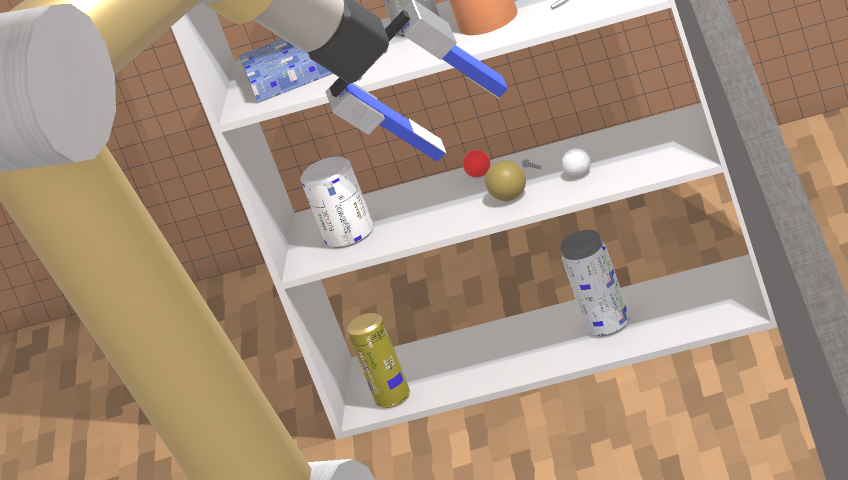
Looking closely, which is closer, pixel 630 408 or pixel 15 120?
pixel 15 120

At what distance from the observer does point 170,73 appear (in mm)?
4770

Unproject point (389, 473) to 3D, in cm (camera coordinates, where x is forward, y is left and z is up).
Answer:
(422.5, 4.8, -32.4)

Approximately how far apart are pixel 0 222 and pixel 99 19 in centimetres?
279.5

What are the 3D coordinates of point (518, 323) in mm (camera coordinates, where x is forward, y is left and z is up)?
(4455, -138, -122)

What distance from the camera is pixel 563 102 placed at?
4.760 meters

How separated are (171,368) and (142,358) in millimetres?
23

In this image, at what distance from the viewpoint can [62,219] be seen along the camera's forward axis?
6.810ft

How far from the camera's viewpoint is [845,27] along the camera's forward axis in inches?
184.06

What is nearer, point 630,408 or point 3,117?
point 3,117

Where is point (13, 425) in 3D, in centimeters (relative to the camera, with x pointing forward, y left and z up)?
(471.5, 63.6, -28.7)

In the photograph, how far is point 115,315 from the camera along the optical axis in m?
2.135

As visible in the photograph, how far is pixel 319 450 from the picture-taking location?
434.3 centimetres

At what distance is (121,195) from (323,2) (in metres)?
0.522

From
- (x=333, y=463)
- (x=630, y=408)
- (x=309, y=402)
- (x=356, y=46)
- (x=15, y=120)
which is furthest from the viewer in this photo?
(x=309, y=402)

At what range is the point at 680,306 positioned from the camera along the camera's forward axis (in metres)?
4.345

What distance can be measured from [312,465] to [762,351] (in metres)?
1.943

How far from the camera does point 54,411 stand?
4.711 meters

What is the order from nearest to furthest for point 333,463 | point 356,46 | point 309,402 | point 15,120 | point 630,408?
point 15,120
point 333,463
point 356,46
point 630,408
point 309,402

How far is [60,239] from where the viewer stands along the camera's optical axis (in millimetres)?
2088

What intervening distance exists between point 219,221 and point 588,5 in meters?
1.026

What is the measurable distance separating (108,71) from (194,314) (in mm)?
204
